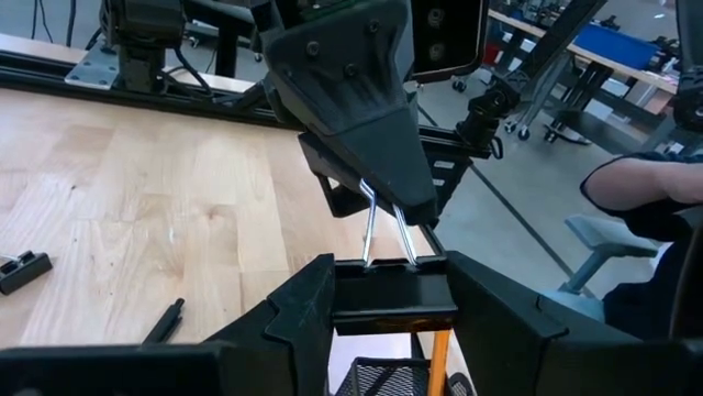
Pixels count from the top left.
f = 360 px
| range to the black pen at pixel (159, 334) from gripper tips | 0.220 m |
| the black binder clip at pixel (25, 265) distance along gripper axis | 0.128 m |
| TCP line-up move for the black binder clip at pixel (25, 265) | 0.250 m left / 0.076 m down |
